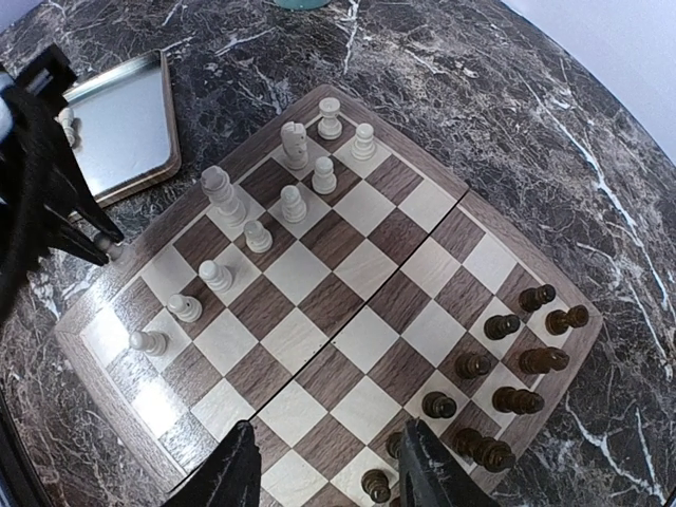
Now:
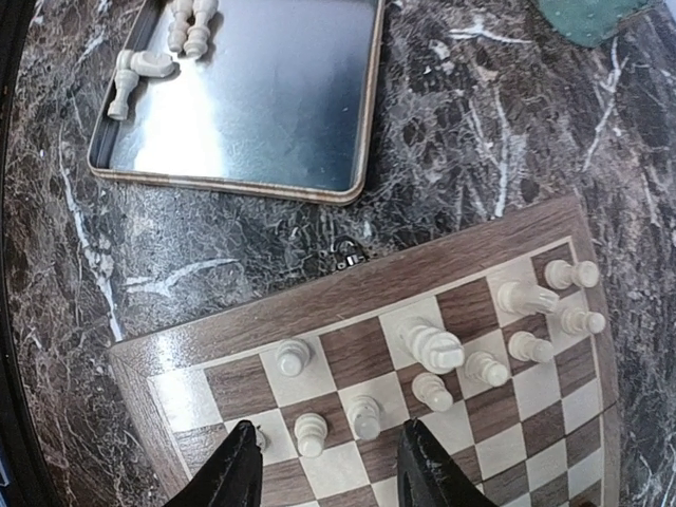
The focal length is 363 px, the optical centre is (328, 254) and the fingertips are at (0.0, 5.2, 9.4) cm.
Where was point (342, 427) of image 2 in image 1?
[213, 300]
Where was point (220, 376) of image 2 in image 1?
[121, 304]
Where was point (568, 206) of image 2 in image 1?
[322, 90]
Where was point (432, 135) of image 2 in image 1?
[219, 113]
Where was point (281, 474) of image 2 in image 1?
[186, 364]
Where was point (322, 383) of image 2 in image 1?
[186, 275]
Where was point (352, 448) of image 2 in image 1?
[228, 315]
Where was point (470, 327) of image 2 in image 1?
[274, 191]
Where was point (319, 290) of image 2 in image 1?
[163, 218]
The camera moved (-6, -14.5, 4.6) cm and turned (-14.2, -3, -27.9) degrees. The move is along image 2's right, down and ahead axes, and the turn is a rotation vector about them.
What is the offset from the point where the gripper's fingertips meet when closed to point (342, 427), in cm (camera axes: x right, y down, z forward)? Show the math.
In image 1: (213, 300)
Lens distortion: large, but it mostly cancels out here
With the camera's turn undone = (213, 300) rotated by (14.2, 3, 27.9) degrees = (245, 158)
Disparity in y = 158 - 427 = -269 px
Pixels from centre = 158 - 254 = -96 px
Depth = (focal length · move down - pixels from centre · move ahead) / disparity = (363 · (-14.5) - (-96) · 4.6) / (-269) = (-5263.5 - (-441.6)) / (-269) = -4821.9 / (-269) = 17.9 cm
Right of the camera ≈ 0.8 cm
Down from the camera ≈ 9.2 cm
Offset = (right, down, depth) - fingertips = (0.8, 9.2, 17.9) - (0.0, 5.2, 9.4) = (0.8, 4.0, 8.5) cm
Would closing now pinch that exact spot? no
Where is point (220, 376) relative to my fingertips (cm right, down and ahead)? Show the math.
In image 1: (121, 304)
Lens distortion: large, but it mostly cancels out here
With the camera's turn undone = (121, 304) rotated by (14.2, 3, 27.9) degrees = (161, 118)
Disparity in y = 118 - 376 = -258 px
Pixels from centre = 118 - 254 = -136 px
Depth = (focal length · move down - pixels from centre · move ahead) / disparity = (363 · (-14.5) - (-136) · 4.6) / (-258) = (-5263.5 - (-625.6)) / (-258) = -4637.9 / (-258) = 18.0 cm
Right of the camera ≈ -5.7 cm
Down from the camera ≈ 6.5 cm
Offset = (right, down, depth) - fingertips = (-5.7, 6.5, 18.0) - (0.0, 5.2, 9.4) = (-5.7, 1.3, 8.6) cm
Would closing now pinch that exact spot? no
